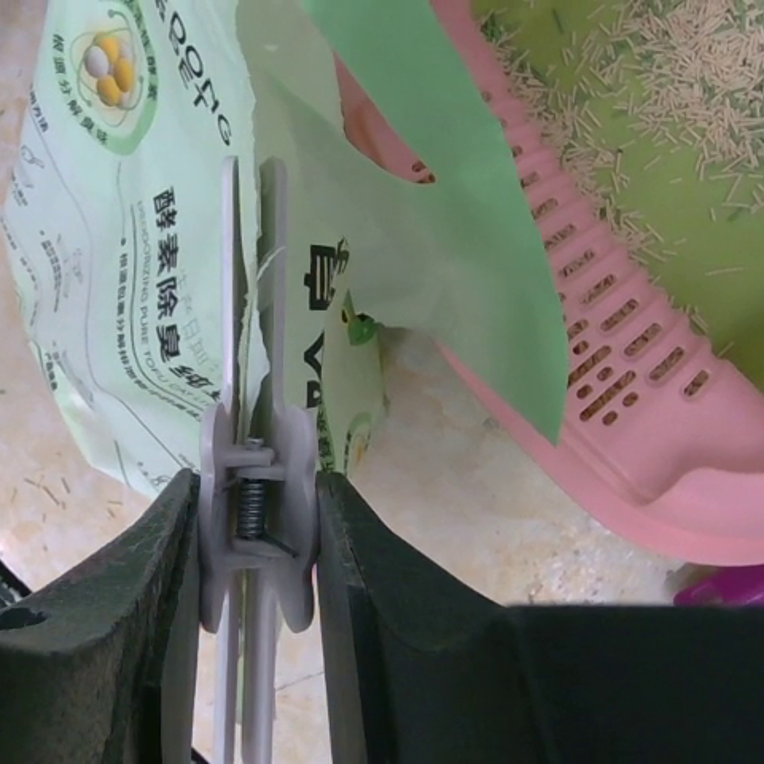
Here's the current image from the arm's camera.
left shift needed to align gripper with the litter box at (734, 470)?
nope

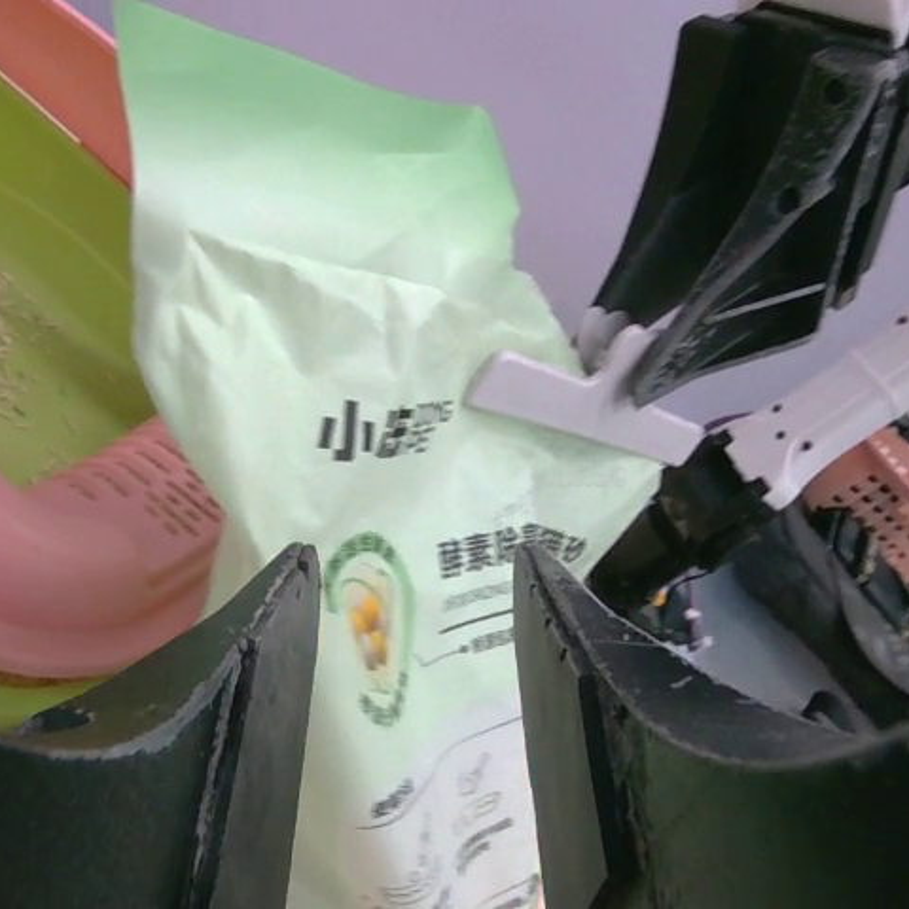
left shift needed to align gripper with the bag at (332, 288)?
yep

